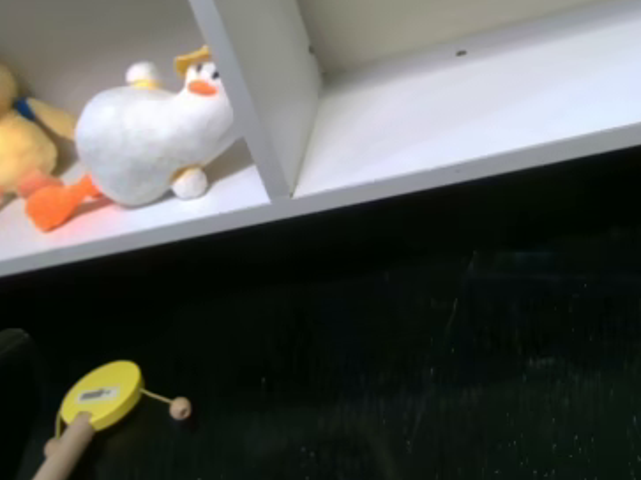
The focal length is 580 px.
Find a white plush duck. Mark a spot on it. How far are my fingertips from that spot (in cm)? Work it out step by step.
Where the fingertips would meet: at (316, 347), depth ≈ 9.9 cm
White plush duck: at (150, 131), depth ≈ 34.3 cm
Forward = object depth − fingertip depth = 34.3 − 9.9 = 24.4 cm
Right of the fingertips ≈ -9.7 cm
Down from the fingertips ≈ -5.3 cm
Straight-line distance = √(forward² + right² + down²) = √(24.4² + (-9.7)² + (-5.3)²) = 26.8 cm
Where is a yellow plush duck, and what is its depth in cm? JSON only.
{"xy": [6, 143], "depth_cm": 44.6}
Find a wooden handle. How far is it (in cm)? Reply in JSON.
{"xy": [67, 449], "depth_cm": 31.3}
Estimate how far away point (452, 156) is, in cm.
30.7
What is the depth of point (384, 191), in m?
0.31
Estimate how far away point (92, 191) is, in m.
0.39
